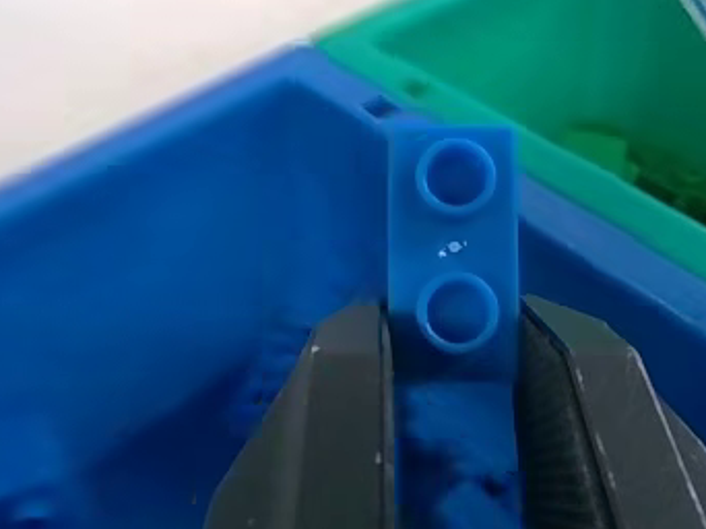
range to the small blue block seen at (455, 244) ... 0.092 metres
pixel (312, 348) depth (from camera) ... 0.081 metres
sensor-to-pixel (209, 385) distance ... 0.200 metres
